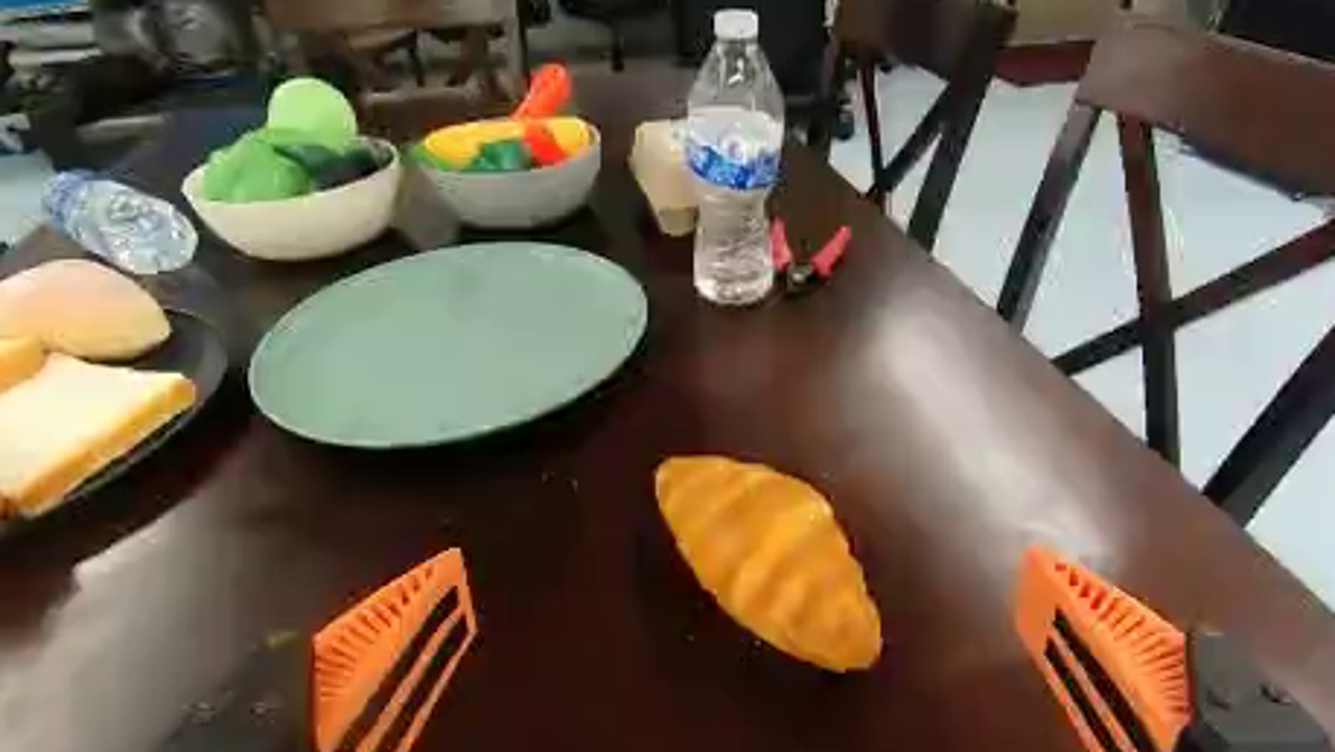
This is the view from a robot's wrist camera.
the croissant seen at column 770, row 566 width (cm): 6
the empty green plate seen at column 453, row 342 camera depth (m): 0.49
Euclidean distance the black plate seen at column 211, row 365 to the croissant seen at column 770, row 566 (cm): 42
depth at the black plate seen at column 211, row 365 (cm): 46
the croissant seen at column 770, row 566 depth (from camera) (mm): 286
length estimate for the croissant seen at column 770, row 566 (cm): 11
